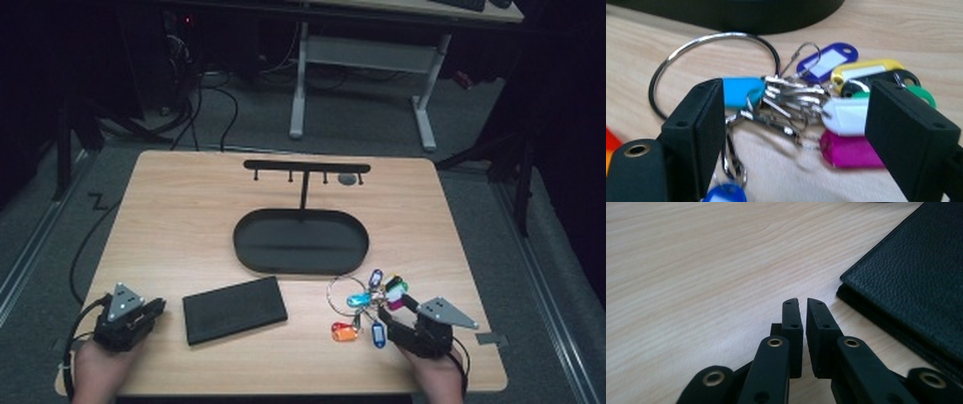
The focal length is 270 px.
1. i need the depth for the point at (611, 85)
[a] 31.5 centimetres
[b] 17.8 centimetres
b
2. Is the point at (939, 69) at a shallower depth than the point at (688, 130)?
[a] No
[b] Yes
a
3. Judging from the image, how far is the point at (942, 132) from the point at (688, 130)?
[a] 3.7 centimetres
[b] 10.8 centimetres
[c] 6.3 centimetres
c
